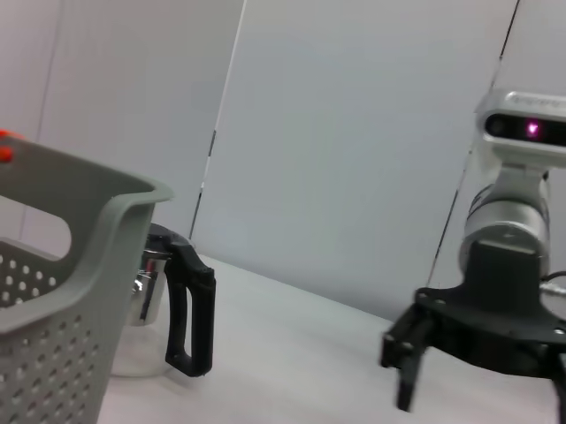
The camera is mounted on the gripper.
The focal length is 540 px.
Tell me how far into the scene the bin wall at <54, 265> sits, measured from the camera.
approximately 31.3 cm
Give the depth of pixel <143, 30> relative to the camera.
approximately 63.4 cm
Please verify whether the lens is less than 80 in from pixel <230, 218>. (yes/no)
yes
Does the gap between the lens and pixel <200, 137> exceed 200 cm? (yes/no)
no
